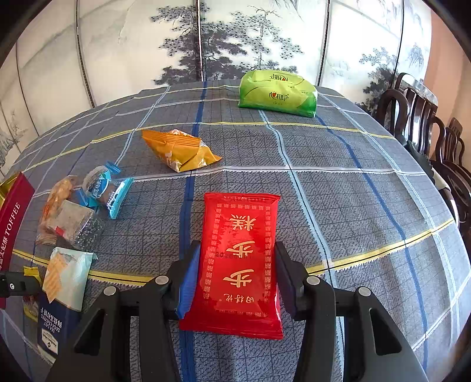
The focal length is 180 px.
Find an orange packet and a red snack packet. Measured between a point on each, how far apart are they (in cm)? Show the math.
Orange packet: pixel (180, 150), depth ≈ 16.3 cm
Red snack packet: pixel (241, 259), depth ≈ 10.9 cm
Difference across the image ≈ 10.2 cm
Depth difference = 16.3 − 10.9 = 5.4 cm
Distance = √(difference across the image² + depth difference²) = √(10.2² + 5.4²) = 11.5 cm
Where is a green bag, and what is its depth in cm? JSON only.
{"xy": [278, 94], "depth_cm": 25.3}
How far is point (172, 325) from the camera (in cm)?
9.1
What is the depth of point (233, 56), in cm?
48.8
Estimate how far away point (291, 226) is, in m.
0.141
